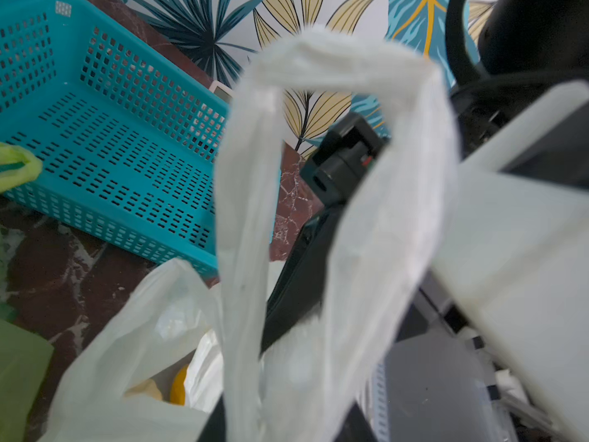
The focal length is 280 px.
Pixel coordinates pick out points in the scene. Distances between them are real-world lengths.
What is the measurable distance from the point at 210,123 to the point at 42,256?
0.28 meters

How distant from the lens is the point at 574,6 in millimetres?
89

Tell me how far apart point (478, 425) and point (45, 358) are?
79.1 centimetres

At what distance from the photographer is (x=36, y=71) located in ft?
1.09

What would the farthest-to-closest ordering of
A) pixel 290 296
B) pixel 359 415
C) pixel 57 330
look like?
pixel 57 330
pixel 290 296
pixel 359 415

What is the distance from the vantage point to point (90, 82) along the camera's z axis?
39.8 centimetres

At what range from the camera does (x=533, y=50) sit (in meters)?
0.10

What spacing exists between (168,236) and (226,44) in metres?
0.54

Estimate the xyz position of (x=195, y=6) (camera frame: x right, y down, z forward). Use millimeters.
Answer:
(-217, -441, 593)

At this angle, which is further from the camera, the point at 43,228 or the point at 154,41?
the point at 154,41

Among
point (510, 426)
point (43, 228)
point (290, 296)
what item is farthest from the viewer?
point (510, 426)

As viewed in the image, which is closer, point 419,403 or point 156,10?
point 419,403

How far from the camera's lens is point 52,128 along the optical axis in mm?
345

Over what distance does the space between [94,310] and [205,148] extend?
0.925 ft

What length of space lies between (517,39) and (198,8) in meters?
0.69

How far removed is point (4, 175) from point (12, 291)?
0.413 ft

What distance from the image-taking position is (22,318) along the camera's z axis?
251 mm

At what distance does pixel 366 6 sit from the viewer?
21.50 inches

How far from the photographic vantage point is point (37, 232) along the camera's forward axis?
288 millimetres

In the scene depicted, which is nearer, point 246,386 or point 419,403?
point 246,386

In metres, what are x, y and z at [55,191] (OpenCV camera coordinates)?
(-0.197, -0.023, 0.221)

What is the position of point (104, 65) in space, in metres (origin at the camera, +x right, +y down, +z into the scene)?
(-0.273, -0.209, 0.384)

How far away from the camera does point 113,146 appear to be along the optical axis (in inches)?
15.30
